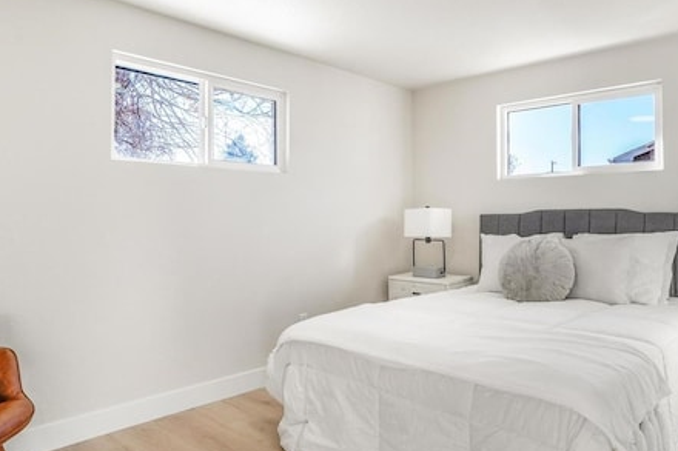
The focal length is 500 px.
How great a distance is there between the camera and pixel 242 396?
11.7 ft

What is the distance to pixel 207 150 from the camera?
11.6 ft

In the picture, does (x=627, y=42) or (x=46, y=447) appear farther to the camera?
(x=627, y=42)

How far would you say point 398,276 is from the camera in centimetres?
456

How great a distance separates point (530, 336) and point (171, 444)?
1989 mm

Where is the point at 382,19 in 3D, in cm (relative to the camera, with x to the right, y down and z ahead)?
(29, -132, 316)

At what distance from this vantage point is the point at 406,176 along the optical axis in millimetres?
4939

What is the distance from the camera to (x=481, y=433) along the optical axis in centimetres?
184

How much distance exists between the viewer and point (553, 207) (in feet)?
13.0

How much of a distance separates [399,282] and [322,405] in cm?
208

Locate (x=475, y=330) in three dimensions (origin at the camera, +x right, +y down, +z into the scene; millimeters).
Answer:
(673, 512, 2430)

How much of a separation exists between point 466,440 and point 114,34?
2880 mm

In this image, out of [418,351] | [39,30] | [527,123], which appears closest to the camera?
[418,351]

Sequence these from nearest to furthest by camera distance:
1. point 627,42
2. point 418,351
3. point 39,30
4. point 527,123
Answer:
point 418,351
point 39,30
point 627,42
point 527,123

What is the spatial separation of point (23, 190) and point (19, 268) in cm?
41

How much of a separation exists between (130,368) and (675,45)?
4.14 meters

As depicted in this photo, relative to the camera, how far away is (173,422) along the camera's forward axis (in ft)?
10.3

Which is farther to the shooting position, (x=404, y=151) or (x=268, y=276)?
(x=404, y=151)

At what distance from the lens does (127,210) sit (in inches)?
122

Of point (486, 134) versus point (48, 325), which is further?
point (486, 134)

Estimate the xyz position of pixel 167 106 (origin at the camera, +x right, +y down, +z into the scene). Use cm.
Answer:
(-112, -78, 338)

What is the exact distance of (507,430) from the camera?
5.77 feet

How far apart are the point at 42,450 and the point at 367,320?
1807 mm
